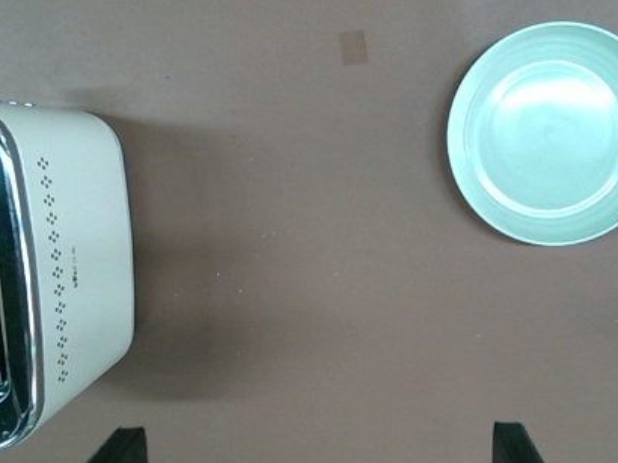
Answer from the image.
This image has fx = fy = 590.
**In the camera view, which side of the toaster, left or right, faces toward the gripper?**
right

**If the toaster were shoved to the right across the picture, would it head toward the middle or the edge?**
the middle

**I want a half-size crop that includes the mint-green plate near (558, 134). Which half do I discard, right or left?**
left

